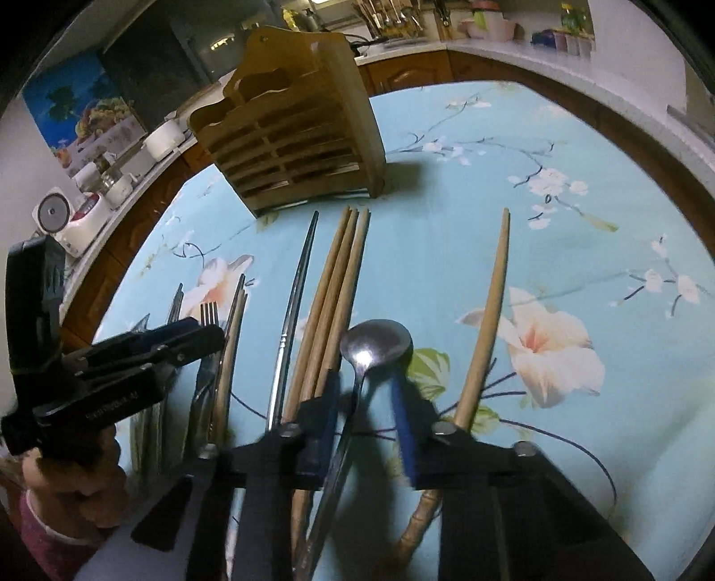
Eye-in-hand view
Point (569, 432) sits 8.2 cm from the camera.
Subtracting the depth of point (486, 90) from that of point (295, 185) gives -8.3 cm.
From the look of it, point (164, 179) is 97.7 cm from the camera.
